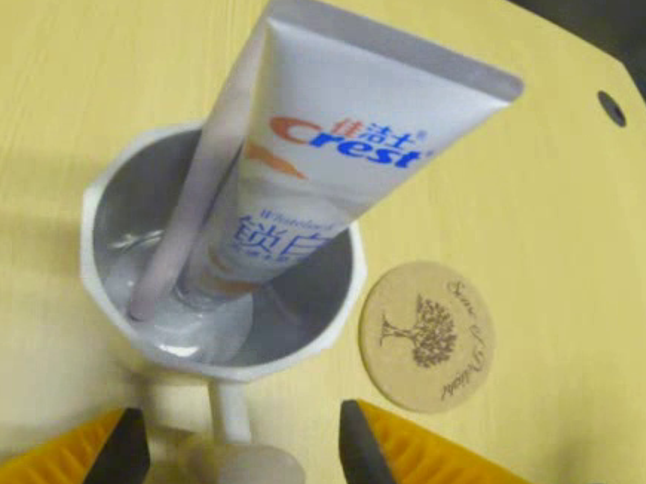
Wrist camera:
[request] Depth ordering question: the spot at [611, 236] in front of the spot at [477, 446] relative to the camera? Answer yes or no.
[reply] No.
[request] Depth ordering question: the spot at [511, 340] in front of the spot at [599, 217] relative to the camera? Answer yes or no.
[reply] Yes.
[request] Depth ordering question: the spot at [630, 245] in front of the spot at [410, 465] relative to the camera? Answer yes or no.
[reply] No.
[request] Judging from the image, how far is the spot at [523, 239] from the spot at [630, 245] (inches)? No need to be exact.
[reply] Roughly 7 in in a straight line.
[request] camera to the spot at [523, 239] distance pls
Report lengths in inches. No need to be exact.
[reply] Roughly 14 in.
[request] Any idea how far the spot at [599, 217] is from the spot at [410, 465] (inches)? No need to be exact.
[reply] Roughly 16 in.
